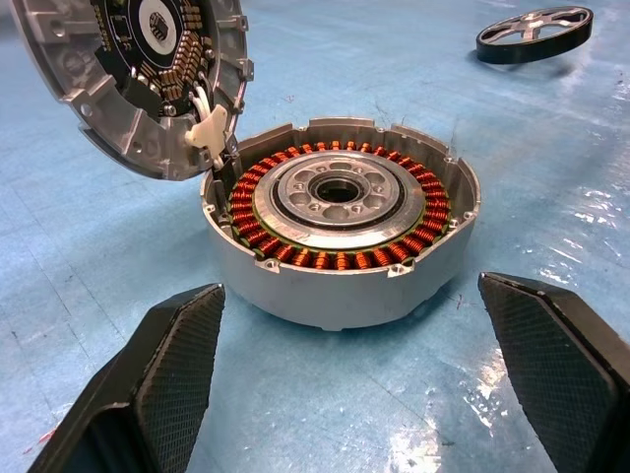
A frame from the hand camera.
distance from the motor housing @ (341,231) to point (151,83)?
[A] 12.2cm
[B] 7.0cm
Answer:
B
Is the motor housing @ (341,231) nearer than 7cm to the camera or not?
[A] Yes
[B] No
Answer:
B
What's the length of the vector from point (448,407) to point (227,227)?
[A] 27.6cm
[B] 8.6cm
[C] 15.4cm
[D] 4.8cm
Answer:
B
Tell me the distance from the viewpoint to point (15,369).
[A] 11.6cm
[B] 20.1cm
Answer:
A
